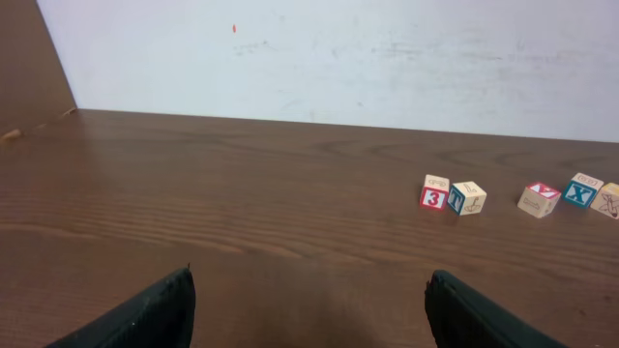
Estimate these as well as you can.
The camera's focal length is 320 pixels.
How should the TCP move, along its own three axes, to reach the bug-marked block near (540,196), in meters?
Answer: 0.281 m to the right, then 0.120 m down, then 0.262 m forward
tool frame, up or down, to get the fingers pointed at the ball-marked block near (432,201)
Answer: down
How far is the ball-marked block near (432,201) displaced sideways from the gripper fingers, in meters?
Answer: 0.156 m to the right
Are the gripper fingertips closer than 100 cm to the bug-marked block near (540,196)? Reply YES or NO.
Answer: YES
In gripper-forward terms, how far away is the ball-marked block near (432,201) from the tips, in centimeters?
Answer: 27.6 cm
